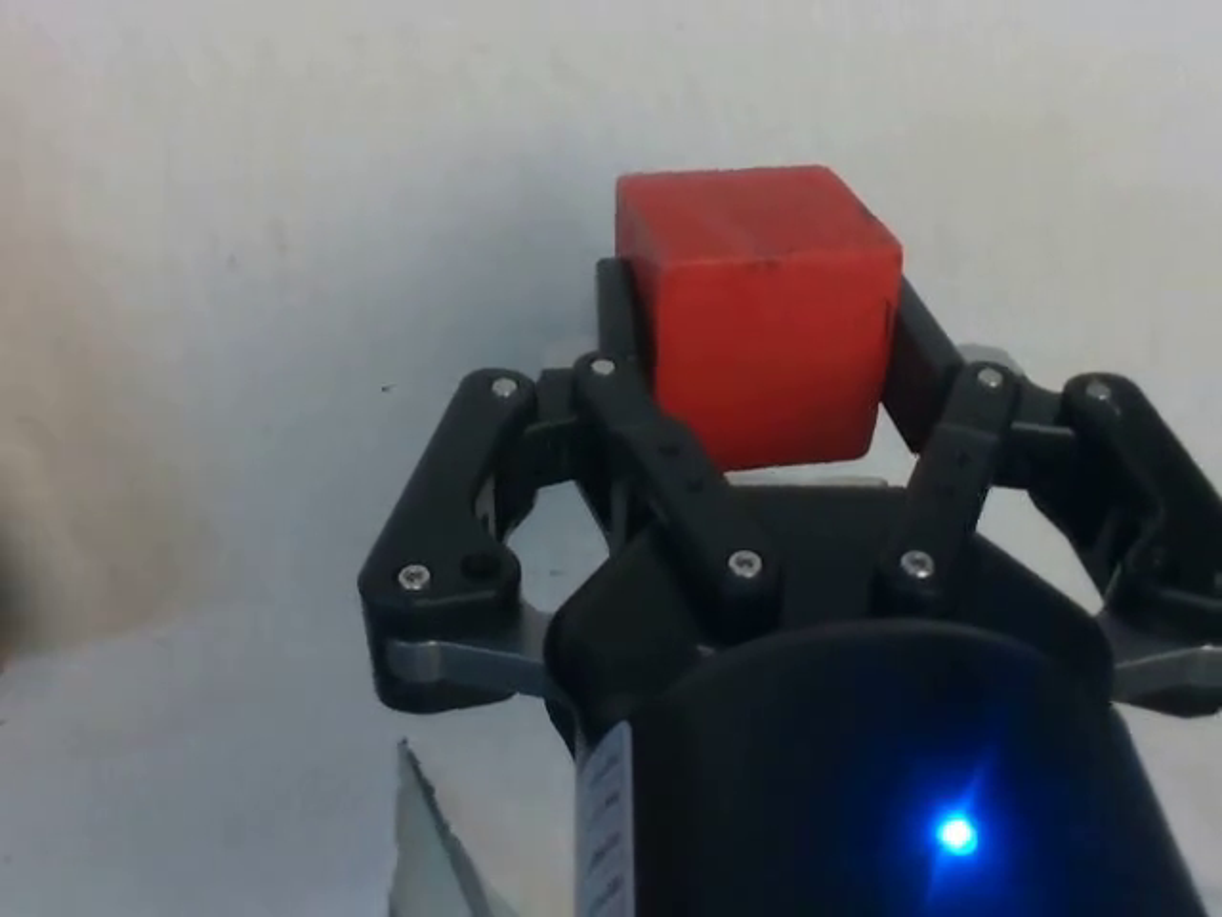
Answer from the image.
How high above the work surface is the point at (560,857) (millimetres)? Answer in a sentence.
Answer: Its height is 0 mm.
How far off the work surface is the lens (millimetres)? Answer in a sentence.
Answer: The camera is at 373 mm.
